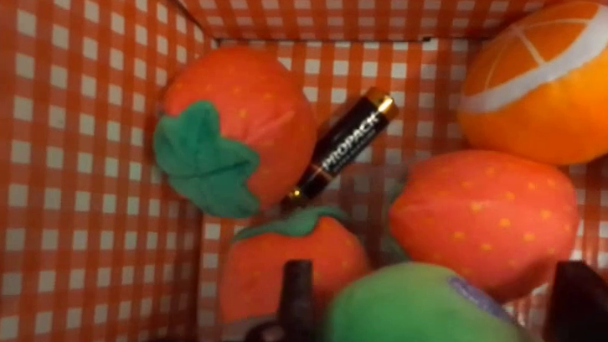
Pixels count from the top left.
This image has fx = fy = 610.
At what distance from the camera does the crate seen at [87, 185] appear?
about 0.166 m
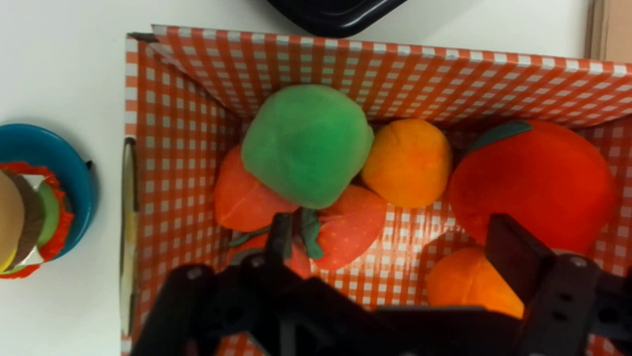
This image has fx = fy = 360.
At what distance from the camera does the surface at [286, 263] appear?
about 0.134 m
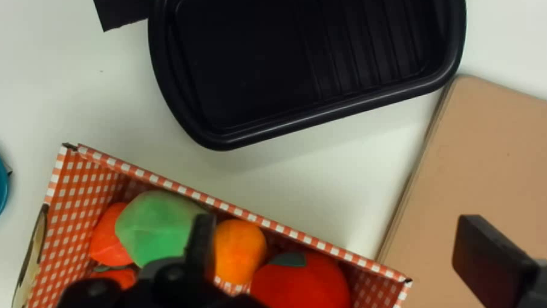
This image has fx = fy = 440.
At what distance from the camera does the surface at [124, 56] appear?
about 0.396 m
